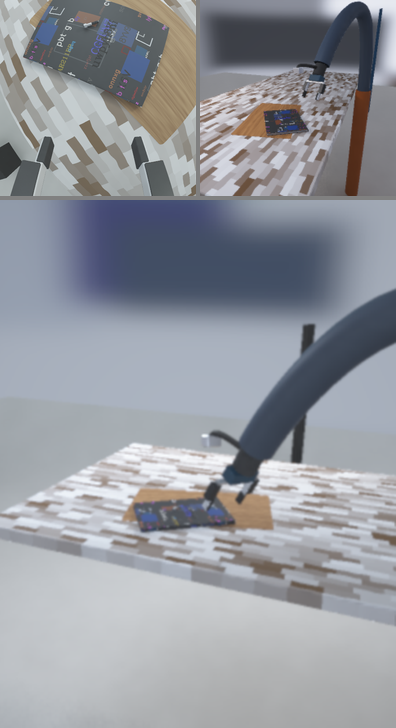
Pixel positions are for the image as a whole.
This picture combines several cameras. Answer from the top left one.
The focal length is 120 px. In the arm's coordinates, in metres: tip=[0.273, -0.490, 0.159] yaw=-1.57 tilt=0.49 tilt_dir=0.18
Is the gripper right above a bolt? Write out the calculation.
Bolt: at (90, 24)
Going straight down, the gripper lands at: (97, 122)
Error right in the picture ≈ -0.008 m
Error up in the picture ≈ 0.149 m
Picture right, in the arm's axes = (cos(yaw), sin(yaw)) = (cos(-1.57), sin(-1.57)) = (0.001, -1.000)
Picture up, in the arm's axes = (-sin(yaw), cos(yaw)) = (1.000, 0.001)
Move = error right × picture right + error up × picture up = -0.008 × (0.001, -1.000) + 0.149 × (1.000, 0.001) = (0.149, 0.008) m
Goal = tip + move = (0.273, -0.490) + (0.149, 0.008) = (0.422, -0.482) m
Length of the move = √(0.149² + 0.008²) = 0.149 m
Lined up (within 0.02 m)? 0.149 ≥ 0.02, so no
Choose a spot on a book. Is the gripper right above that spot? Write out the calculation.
Book: at (101, 46)
Going straight down, the gripper lands at: (97, 122)
Error right in the picture ≈ 0.007 m
Error up in the picture ≈ 0.113 m
Picture right, in the arm's axes = (cos(yaw), sin(yaw)) = (cos(-1.57), sin(-1.57)) = (0.001, -1.000)
Picture up, in the arm's axes = (-sin(yaw), cos(yaw)) = (1.000, 0.001)
Move = error right × picture right + error up × picture up = 0.007 × (0.001, -1.000) + 0.113 × (1.000, 0.001) = (0.113, -0.007) m
Goal = tip + move = (0.273, -0.490) + (0.113, -0.007) = (0.386, -0.497) m
Length of the move = √(0.113² + (-0.007)²) = 0.113 m
Lined up (within 0.02 m)? 0.113 ≥ 0.02, so no
